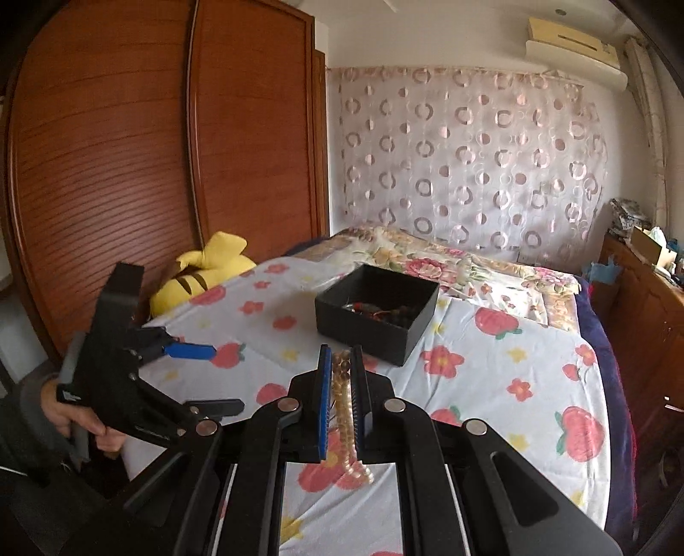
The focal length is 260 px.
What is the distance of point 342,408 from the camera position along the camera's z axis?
11.4 centimetres

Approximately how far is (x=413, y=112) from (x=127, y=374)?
7.394ft

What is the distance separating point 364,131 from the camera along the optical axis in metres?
1.973

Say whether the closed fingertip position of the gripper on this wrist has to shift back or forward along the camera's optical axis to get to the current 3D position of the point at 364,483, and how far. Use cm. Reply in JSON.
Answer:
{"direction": "forward", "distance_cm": 4.5}

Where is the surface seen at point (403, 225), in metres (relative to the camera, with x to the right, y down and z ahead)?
(0.541, -0.542, 2.184)

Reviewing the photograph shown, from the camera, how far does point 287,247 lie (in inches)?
53.20

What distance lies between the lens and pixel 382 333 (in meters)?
0.290

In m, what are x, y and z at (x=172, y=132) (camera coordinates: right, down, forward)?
(-0.598, -0.551, 0.667)

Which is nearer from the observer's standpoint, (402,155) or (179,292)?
(179,292)

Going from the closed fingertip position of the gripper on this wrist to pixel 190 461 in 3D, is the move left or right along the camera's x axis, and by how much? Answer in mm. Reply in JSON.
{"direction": "left", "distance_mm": 41}

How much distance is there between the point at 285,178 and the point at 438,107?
4.539 ft

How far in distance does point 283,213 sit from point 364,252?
0.449 m

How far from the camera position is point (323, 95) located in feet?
6.083

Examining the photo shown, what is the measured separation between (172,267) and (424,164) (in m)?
1.908

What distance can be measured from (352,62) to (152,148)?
1999 millimetres

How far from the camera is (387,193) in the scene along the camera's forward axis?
2.132m

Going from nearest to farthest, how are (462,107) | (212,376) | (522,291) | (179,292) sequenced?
1. (212,376)
2. (179,292)
3. (522,291)
4. (462,107)

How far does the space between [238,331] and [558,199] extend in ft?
7.079

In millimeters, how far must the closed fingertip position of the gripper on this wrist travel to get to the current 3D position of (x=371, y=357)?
197

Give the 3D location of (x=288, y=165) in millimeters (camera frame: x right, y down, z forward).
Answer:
(-262, -612, 1191)

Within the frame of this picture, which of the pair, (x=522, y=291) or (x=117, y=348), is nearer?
(x=117, y=348)

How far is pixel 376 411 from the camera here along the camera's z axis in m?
0.079

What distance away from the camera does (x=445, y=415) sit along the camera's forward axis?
0.750ft

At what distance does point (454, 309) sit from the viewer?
397 millimetres

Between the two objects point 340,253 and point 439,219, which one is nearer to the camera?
point 340,253

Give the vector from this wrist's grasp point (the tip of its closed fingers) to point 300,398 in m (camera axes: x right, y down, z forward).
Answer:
(-0.015, 0.002, -0.043)

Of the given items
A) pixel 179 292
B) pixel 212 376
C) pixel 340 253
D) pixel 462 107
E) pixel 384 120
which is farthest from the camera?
pixel 384 120
